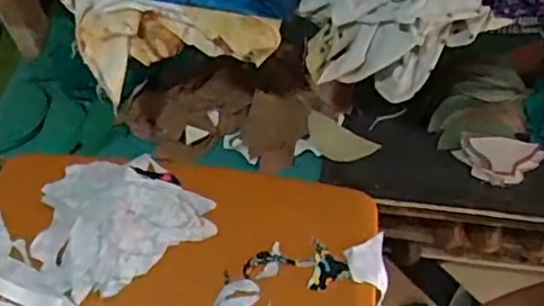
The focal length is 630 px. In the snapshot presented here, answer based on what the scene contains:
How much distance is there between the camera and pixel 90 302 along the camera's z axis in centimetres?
68.0

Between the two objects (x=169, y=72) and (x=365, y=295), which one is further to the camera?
(x=169, y=72)

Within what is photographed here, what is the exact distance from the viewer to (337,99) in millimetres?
905

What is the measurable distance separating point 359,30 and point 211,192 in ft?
0.835

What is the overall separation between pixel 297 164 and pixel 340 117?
0.310 feet

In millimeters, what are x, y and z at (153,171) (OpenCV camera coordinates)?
(-144, 23, 778)

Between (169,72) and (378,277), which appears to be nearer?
(378,277)

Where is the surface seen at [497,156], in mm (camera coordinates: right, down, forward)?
(302, 5, 834)

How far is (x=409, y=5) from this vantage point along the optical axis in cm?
62.2

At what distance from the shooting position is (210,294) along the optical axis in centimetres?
69.9

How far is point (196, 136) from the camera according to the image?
90.6 cm

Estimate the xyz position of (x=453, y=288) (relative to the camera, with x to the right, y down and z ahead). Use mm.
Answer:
(419, 313, 1441)

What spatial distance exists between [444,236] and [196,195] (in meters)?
0.519

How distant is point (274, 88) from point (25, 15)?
1.343 feet

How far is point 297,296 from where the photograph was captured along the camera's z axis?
661mm

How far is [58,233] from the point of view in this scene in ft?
2.364

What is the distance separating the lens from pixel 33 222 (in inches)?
29.36

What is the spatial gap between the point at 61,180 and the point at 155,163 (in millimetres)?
115

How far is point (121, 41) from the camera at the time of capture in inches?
28.52

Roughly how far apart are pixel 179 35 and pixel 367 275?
33.6 cm

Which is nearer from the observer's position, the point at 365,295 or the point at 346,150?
the point at 365,295
